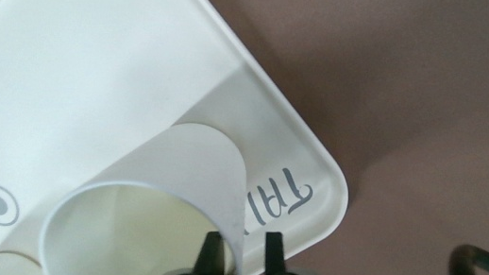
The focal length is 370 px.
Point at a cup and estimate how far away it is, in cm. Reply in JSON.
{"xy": [134, 226], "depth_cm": 18.5}
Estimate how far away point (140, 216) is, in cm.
19.1
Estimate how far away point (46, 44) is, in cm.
20.0
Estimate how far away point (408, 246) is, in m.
0.211
